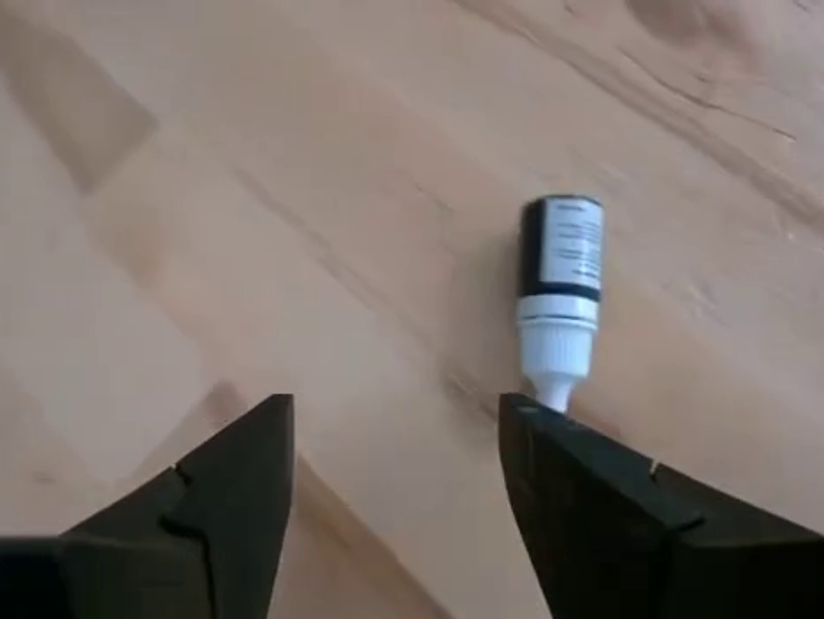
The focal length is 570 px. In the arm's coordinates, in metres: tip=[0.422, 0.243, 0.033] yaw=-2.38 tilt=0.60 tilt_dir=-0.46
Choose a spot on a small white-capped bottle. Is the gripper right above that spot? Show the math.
Small white-capped bottle: pixel (563, 218)
Going straight down, the gripper lands at: (420, 420)
Error right in the picture ≈ 0.036 m
Error up in the picture ≈ 0.046 m
Picture right, in the arm's axes = (cos(yaw), sin(yaw)) = (cos(-2.38), sin(-2.38)) = (-0.724, -0.690)
Picture up, in the arm's axes = (-sin(yaw), cos(yaw)) = (0.690, -0.724)
Move = error right * picture right + error up * picture up = 0.036 * (-0.724, -0.690) + 0.046 * (0.690, -0.724) = (0.006, -0.058) m
Goal = tip + move = (0.422, 0.243) + (0.006, -0.058) = (0.428, 0.185) m
Length of the move = sqrt(0.006^2 + (-0.058)^2) = 0.058 m
Lined up (within 0.02 m)? 0.058 >= 0.02, so no
